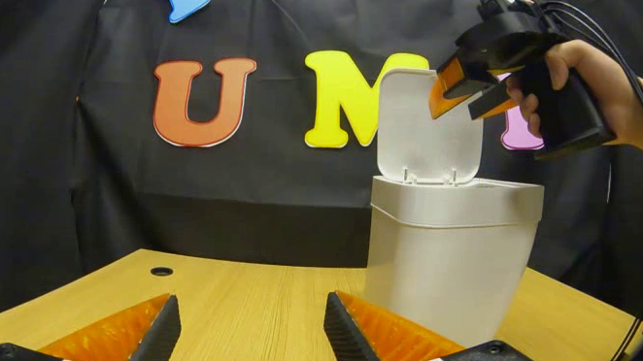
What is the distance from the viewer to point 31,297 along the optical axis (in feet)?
1.63

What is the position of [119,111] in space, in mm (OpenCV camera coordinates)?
(-536, -216, 690)

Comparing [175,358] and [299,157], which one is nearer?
[175,358]

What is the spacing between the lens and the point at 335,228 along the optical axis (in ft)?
2.41

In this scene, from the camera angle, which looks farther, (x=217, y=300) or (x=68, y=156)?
(x=68, y=156)

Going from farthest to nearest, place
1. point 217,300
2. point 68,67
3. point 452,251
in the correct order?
point 68,67 > point 217,300 > point 452,251

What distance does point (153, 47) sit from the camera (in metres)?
0.72

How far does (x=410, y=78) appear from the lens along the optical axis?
0.43m

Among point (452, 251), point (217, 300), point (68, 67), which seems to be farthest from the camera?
point (68, 67)

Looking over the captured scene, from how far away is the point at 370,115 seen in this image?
2.516 ft

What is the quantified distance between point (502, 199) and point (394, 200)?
0.12 metres

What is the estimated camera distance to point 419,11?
2.537ft

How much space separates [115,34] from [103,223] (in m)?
0.66

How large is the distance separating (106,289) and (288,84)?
0.68 m

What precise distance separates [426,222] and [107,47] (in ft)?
3.21

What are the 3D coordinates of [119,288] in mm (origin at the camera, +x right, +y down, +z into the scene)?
(-358, 235, 450)

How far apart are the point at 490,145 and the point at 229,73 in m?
0.73

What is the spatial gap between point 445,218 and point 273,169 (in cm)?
52.5

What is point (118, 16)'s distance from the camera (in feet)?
2.30

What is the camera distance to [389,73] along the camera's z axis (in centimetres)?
42.9

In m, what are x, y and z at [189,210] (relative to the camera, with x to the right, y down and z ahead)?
(-0.321, 0.085, 0.712)

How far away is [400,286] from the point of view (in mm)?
300

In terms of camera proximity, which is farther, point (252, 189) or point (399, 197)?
point (252, 189)
